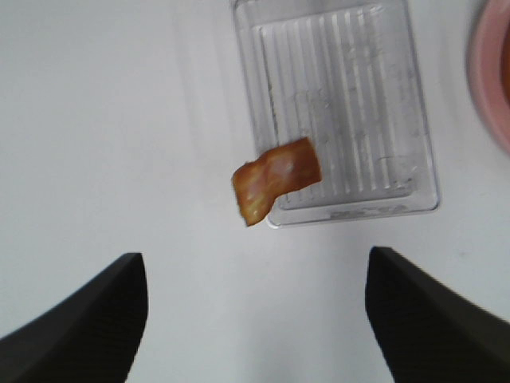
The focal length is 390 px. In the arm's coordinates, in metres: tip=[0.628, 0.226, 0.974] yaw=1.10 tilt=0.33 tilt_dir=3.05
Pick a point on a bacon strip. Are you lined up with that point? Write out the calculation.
Bacon strip: at (285, 169)
Where the gripper would land: (280, 195)
Error right in the picture ≈ 0.004 m
Error up in the picture ≈ 0.022 m
Picture right, in the arm's axes = (cos(yaw), sin(yaw)) = (cos(1.10), sin(1.10)) = (0.454, 0.891)
Picture up, in the arm's axes = (-sin(yaw), cos(yaw)) = (-0.891, 0.454)
Move = error right · picture right + error up · picture up = 0.004 · (0.454, 0.891) + 0.022 · (-0.891, 0.454) = (-0.018, 0.014) m
Goal = tip + move = (0.628, 0.226) + (-0.018, 0.014) = (0.610, 0.240) m
Distance to move = √((-0.018)² + 0.014²) = 0.023 m
Lined up (within 0.02 m)? 0.023 ≥ 0.02, so no
